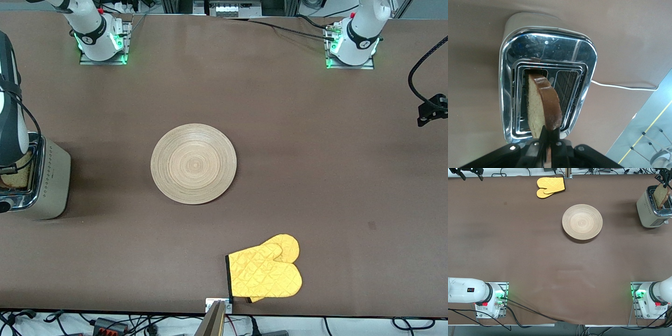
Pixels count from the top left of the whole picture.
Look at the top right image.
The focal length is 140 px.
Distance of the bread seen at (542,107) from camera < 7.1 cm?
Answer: No
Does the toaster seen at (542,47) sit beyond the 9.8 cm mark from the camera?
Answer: Yes
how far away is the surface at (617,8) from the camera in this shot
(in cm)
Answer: Its depth is about 37 cm.
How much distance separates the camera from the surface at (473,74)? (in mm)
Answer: The camera is 355 mm from the surface at (473,74).
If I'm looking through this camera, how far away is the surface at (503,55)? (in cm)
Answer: Close to 18 cm.
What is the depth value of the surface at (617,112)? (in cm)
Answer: Depth: 65 cm.
